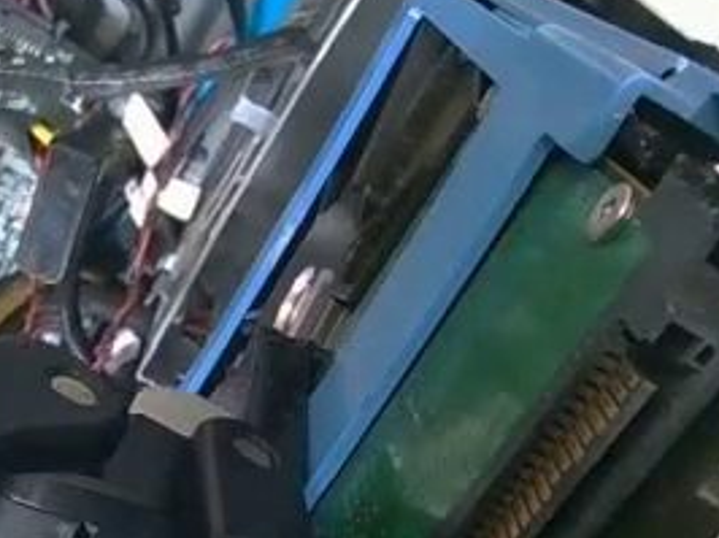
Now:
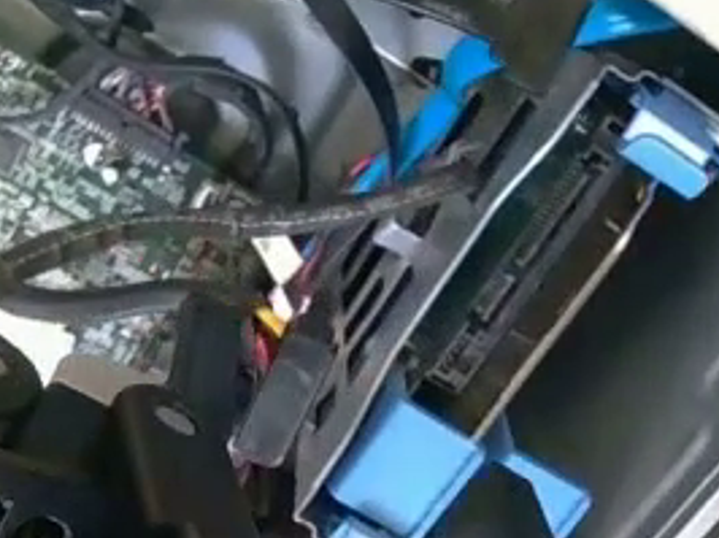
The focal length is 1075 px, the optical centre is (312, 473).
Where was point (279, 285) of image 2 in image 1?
[149, 168]
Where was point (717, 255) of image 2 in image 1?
hidden
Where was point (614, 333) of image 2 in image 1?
hidden
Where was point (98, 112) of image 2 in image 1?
out of view
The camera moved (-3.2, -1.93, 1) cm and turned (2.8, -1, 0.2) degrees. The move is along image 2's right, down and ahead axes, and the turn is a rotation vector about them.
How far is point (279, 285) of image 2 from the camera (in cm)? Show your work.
Same point in image 1: (149, 168)
Lens distortion: small
Without the rotation = (149, 168) rotated by (-2.8, 1, -0.2) degrees = (169, 225)
Shift in x = 169 - 279 = -110 px
Pixels from centre = 169 - 312 = -143 px
Depth = (focal length * move right - pixels from centre * move ahead) / shift = (1075 * (-3.2) - (-143) * 1) / (-110) = (-3440 - (-143)) / (-110) = -3297 / (-110) = 30.0 cm
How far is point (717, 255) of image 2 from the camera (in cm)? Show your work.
Same point in image 1: hidden, so can't triangulate
Depth by eye: about 26.7 cm
